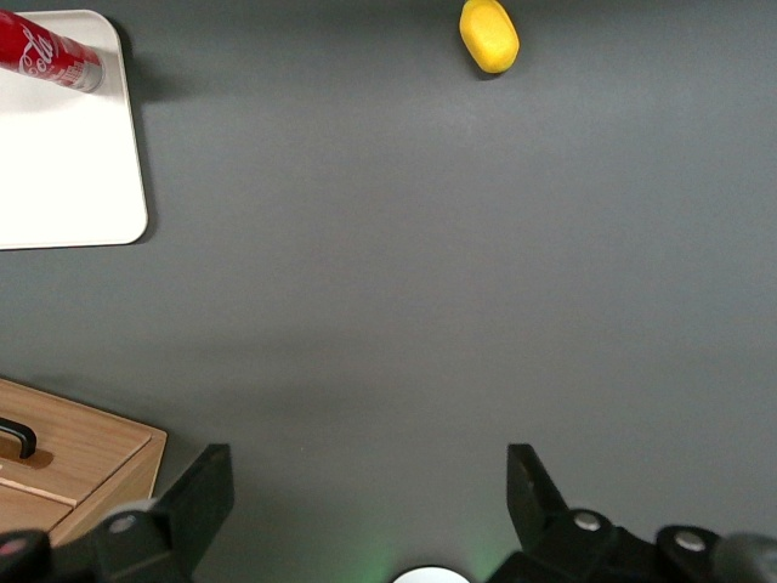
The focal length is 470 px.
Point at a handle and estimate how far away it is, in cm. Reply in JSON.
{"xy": [17, 430], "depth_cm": 51.4}
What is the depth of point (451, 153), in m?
0.576
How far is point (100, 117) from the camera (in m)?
0.565
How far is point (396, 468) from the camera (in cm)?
66.8
